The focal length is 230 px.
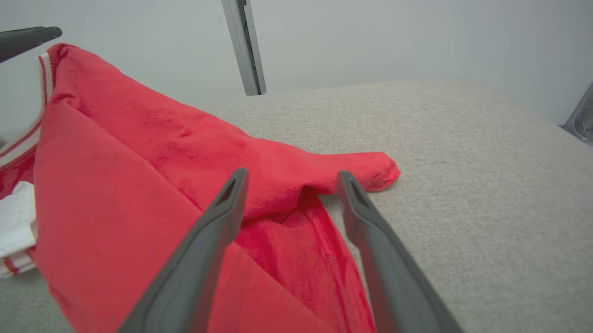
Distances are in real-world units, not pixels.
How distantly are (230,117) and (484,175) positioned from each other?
0.928 ft

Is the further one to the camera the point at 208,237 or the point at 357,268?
the point at 357,268

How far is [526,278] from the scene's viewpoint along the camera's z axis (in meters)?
0.12

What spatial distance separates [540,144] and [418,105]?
0.12m

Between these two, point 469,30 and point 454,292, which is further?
point 469,30

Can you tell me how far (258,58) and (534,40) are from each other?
2.339 feet

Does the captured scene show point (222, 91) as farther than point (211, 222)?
Yes

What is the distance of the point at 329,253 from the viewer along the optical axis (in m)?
0.14

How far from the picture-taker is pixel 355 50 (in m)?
0.58

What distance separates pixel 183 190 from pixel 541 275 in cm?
24.3

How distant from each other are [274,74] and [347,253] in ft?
1.92

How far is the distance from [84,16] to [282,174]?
0.74 metres

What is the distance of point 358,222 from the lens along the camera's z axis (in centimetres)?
7.9

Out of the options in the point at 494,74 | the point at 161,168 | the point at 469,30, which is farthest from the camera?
the point at 494,74

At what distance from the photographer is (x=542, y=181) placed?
0.570ft

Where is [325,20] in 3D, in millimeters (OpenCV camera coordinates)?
(72, -347, 544)

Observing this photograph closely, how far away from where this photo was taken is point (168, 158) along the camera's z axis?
215 mm

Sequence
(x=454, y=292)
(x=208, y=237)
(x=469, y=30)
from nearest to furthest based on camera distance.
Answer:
1. (x=208, y=237)
2. (x=454, y=292)
3. (x=469, y=30)

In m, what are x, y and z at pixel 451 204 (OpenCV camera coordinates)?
(0.115, 0.030, 0.165)

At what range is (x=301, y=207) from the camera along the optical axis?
0.546ft

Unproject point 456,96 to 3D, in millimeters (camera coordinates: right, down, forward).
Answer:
(213, -89, 296)

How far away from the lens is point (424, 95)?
305 mm

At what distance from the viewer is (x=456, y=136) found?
0.23 meters
